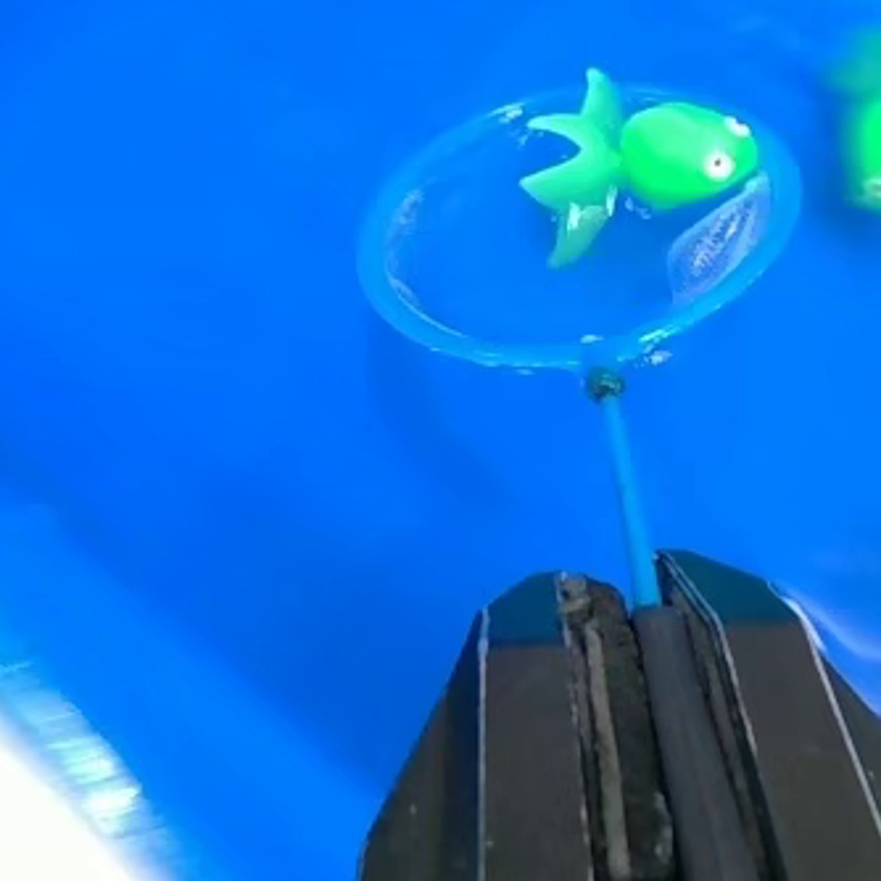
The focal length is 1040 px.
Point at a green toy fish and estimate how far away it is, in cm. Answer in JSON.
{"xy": [679, 151], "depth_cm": 16.7}
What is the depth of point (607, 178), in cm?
17.3
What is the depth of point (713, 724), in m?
0.068
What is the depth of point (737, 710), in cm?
6.7
